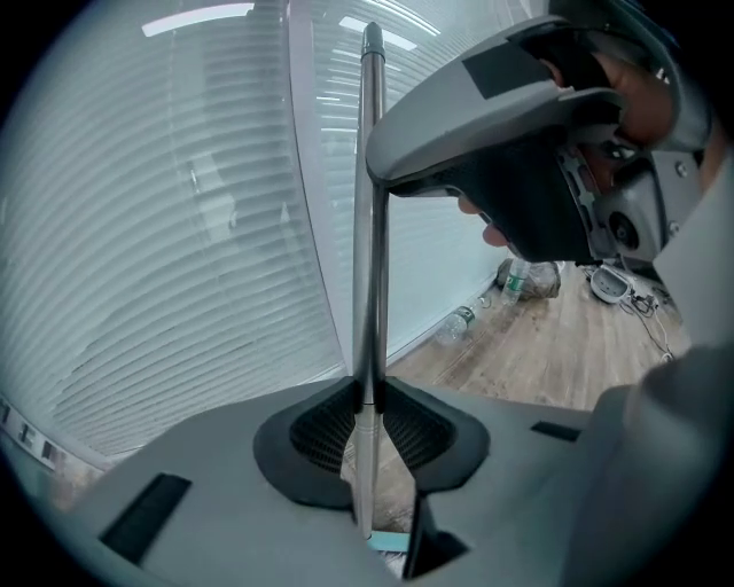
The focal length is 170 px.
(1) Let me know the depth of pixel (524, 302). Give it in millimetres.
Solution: Approx. 719 mm.
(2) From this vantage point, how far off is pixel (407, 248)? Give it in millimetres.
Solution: Approx. 407 mm.
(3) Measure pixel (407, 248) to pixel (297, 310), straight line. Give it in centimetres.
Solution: Approx. 29 cm.
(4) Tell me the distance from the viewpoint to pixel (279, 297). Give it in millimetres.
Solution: Approx. 286 mm.
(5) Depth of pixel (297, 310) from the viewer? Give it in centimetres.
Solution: Approx. 32 cm.
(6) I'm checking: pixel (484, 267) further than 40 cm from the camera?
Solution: Yes.
